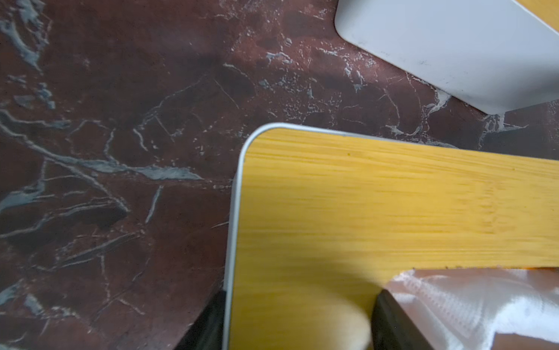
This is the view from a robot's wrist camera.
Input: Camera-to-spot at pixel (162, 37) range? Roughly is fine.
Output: 170 mm
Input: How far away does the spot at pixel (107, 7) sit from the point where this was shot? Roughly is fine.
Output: 163 mm
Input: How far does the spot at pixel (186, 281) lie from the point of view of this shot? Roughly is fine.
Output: 165 mm
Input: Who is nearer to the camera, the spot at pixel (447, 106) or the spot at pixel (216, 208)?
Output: the spot at pixel (216, 208)
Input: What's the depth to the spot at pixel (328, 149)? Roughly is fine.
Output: 91 mm
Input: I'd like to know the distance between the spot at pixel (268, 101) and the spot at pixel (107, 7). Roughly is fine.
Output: 114 mm
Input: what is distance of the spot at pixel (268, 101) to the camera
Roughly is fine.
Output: 187 mm
